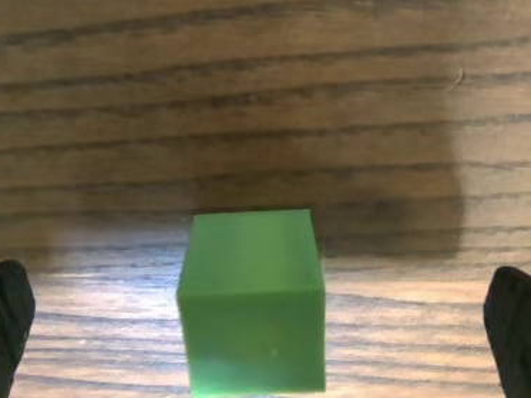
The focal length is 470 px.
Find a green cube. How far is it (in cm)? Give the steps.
Location: (251, 299)
Edge pixels: (178, 307), (325, 299)
Apparent span = √((325 − 178)² + (307 − 299)²) = 147 px
True span ≈ 2.6 cm
Distance from the camera = focal length × true span ÷ apparent span = 470 × 2.6 ÷ 147 = 8.3 cm
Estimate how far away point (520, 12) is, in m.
0.091
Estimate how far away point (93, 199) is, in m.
0.107
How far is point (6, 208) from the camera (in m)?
0.108
